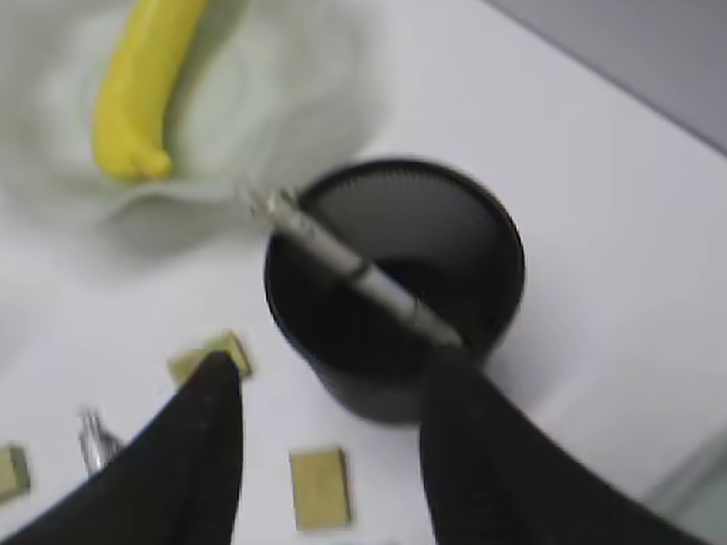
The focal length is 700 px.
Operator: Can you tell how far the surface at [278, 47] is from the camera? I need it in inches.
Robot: ~15 in.
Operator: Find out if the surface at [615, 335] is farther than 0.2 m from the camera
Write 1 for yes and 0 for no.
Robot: 1
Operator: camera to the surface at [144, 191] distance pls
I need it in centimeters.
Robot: ~29 cm.
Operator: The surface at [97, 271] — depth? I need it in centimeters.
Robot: ~34 cm.
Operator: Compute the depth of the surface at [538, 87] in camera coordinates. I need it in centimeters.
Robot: ~35 cm.
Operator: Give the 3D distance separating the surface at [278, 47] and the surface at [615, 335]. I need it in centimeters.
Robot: ~22 cm.
